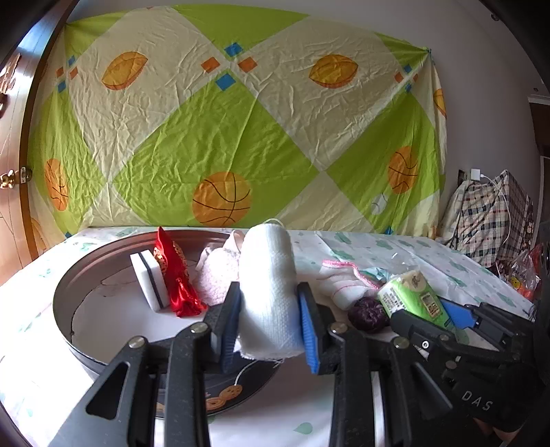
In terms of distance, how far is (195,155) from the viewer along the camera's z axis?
0.45 m

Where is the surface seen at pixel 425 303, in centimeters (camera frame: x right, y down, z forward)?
(11.8, 5.2, 12.1)

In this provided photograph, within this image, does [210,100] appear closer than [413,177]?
Yes

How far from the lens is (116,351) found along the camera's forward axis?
0.14 metres

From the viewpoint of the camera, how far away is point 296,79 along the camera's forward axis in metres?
0.41

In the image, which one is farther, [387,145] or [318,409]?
[387,145]

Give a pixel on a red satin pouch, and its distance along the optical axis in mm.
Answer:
[177, 279], 215 mm

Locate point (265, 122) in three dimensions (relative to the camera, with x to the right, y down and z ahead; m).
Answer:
(-0.007, -0.264, 0.444)

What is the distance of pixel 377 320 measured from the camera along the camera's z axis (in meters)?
0.20

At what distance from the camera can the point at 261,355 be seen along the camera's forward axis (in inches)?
3.73

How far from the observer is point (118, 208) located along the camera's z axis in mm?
461

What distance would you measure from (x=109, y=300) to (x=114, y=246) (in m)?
0.08

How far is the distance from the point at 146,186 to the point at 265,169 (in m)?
0.30

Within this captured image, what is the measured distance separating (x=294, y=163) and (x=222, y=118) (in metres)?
0.21

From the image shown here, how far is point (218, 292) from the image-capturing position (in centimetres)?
21.9

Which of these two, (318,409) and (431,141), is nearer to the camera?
(318,409)

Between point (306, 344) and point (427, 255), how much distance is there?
0.56 metres

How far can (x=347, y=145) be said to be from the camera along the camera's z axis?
0.49 meters
